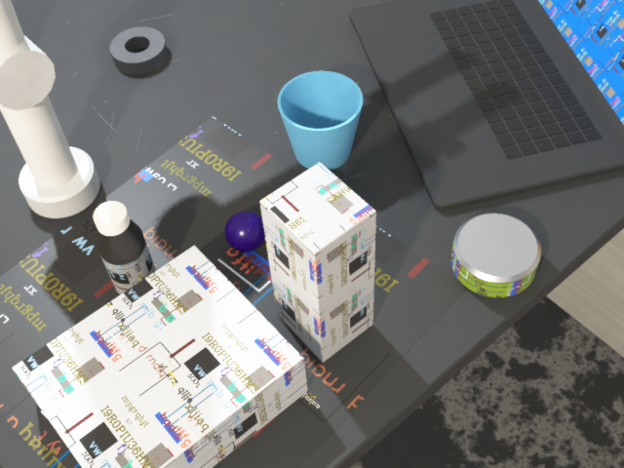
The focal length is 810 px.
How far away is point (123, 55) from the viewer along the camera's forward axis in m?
1.015

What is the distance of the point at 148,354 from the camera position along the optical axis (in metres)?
0.704

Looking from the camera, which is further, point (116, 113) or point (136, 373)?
point (116, 113)

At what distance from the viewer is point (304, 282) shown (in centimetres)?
67.8

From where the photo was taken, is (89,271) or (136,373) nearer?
(136,373)

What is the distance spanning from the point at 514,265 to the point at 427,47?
0.353 m

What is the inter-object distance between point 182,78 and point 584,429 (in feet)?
3.826

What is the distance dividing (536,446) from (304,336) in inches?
42.52

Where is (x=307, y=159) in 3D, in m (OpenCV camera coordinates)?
(-0.005, -0.082, 0.894)

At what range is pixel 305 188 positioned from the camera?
0.661m

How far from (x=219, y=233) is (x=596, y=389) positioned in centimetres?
118.1

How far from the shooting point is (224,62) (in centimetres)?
102.6

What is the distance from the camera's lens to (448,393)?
1.754m

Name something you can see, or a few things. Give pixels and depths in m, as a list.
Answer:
- cup (321,110): 0.924 m
- box (166,372): 0.693 m

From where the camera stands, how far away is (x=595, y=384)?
5.743 ft

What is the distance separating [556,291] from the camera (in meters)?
1.847

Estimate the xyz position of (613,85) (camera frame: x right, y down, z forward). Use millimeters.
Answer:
(343, -169, 920)

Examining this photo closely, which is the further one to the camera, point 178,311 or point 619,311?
point 619,311
